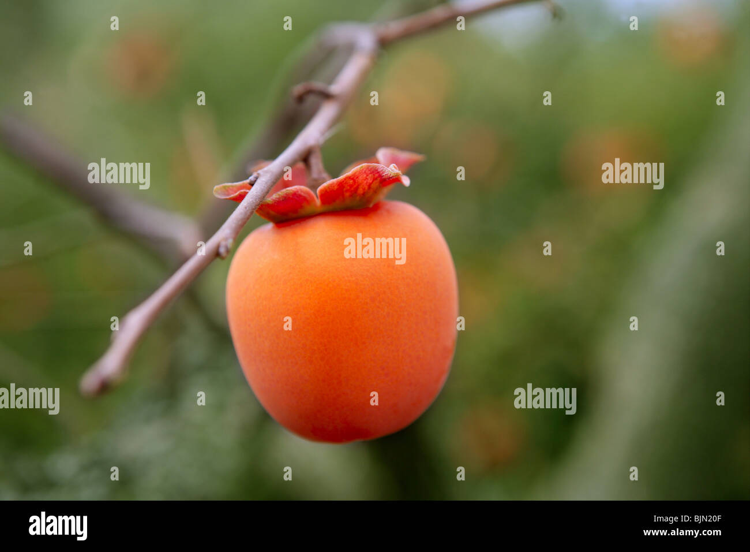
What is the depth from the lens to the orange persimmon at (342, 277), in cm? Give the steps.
Opposite edges: (380, 147), (380, 436)
Physical size across the view ≈ 7.9 cm
Size in pixels = 436 − 147 = 289 px
Focal length ≈ 1360 px
Depth = focal length × physical size ÷ size in pixels = 1360 × 7.9 ÷ 289 = 37.2 cm
